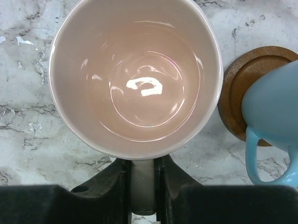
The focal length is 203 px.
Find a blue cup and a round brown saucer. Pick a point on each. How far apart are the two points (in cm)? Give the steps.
Blue cup: at (286, 118), depth ~ 13.4 cm
Round brown saucer: at (238, 93), depth ~ 21.9 cm
Difference in the image plane ~ 3.1 cm
Depth difference = 21.9 - 13.4 = 8.5 cm
Distance = sqrt(difference in the image plane**2 + depth difference**2) = sqrt(3.1**2 + 8.5**2) = 9.0 cm
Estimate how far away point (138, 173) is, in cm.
11.4
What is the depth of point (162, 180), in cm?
8.3
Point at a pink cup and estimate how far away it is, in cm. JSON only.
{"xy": [134, 77], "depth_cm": 13.8}
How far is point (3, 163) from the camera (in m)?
0.226
